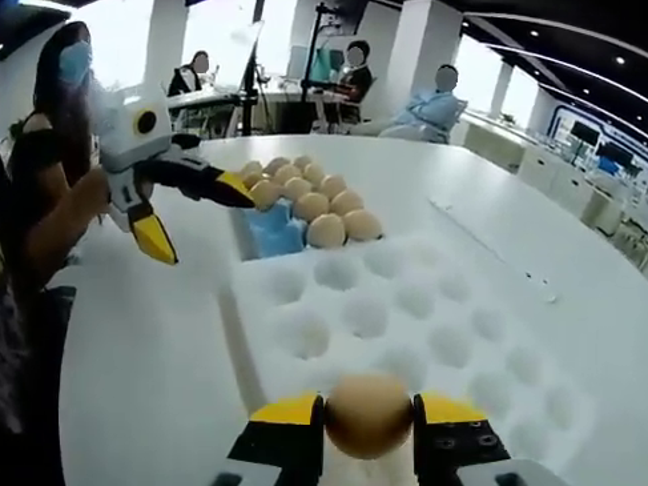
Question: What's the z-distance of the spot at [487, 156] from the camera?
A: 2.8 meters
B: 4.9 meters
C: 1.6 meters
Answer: A

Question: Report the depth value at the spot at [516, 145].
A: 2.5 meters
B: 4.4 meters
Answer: A

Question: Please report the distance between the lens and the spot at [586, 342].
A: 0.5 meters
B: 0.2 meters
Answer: B

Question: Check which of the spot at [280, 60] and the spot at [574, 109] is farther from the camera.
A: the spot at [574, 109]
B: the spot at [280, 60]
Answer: A

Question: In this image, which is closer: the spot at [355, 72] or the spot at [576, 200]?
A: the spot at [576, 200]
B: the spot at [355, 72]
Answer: A

